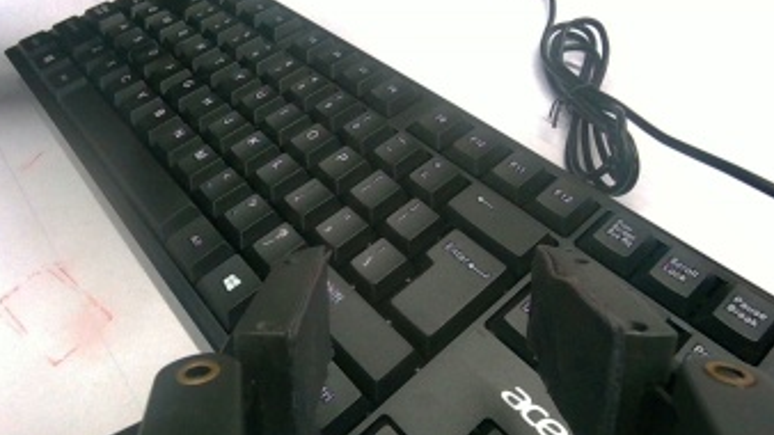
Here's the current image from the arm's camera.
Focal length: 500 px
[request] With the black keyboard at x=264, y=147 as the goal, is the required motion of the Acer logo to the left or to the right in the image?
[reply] left
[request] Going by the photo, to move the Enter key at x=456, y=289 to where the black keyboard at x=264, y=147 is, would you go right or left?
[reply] left
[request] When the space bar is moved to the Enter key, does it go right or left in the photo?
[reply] right
